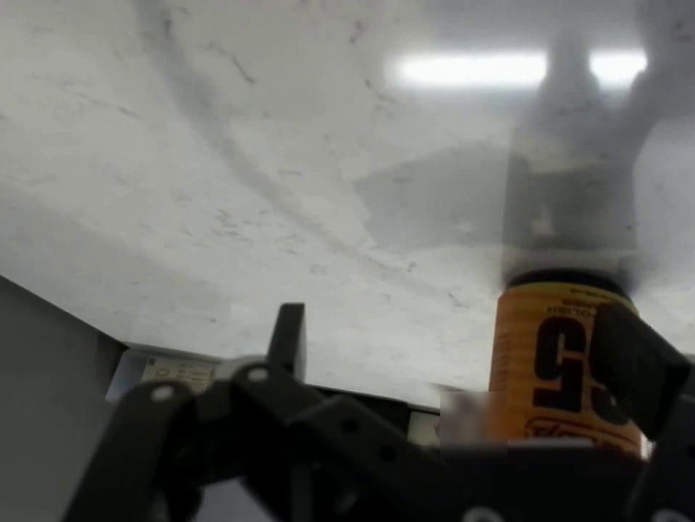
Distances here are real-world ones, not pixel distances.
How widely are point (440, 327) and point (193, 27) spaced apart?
0.619 feet

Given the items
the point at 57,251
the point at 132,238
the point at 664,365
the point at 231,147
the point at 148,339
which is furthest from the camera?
the point at 148,339

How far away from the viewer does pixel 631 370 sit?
13.7cm

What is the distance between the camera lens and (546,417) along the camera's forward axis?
0.535ft

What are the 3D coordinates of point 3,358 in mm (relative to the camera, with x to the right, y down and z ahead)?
(-246, 70, 381)

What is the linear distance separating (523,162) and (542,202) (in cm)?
2.0

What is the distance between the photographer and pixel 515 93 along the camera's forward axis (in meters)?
0.12

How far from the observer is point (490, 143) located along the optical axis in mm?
140

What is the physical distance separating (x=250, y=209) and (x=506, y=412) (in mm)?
115

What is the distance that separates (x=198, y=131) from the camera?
6.39 inches

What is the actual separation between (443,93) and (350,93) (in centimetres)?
2.3

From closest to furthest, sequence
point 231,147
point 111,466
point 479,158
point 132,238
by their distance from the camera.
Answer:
point 111,466
point 479,158
point 231,147
point 132,238

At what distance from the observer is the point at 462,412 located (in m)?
0.39

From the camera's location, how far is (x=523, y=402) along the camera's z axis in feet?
0.56

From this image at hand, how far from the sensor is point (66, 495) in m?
0.46

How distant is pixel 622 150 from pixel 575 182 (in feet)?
0.06

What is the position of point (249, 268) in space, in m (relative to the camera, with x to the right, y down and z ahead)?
(-0.047, 0.004, 0.254)

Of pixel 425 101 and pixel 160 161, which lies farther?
pixel 160 161

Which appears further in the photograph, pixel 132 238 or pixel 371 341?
pixel 371 341

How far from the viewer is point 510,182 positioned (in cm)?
15.3

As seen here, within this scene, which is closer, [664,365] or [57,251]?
[664,365]

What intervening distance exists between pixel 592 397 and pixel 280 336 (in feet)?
0.33

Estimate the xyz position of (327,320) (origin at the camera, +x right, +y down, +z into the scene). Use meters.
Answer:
(-0.011, 0.033, 0.298)
